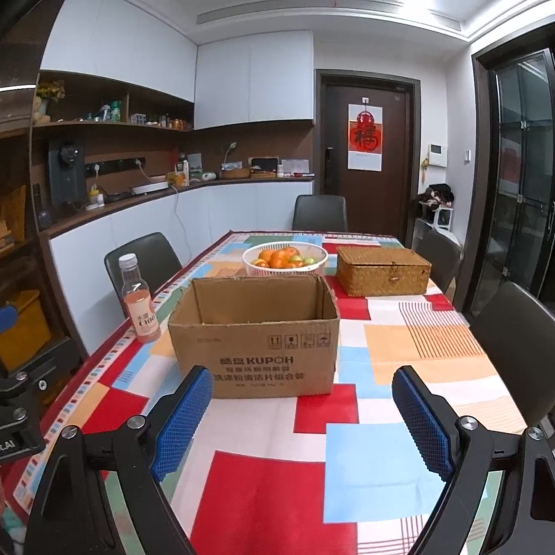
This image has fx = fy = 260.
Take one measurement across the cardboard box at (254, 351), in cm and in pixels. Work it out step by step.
True size ≈ 20.4 cm
Edges: (252, 276), (256, 397)
Size in pixels = √((256 - 252)² + (397 - 276)²) = 121 px
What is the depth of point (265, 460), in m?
0.30
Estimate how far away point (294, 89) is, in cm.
161.8
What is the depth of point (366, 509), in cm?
22.9
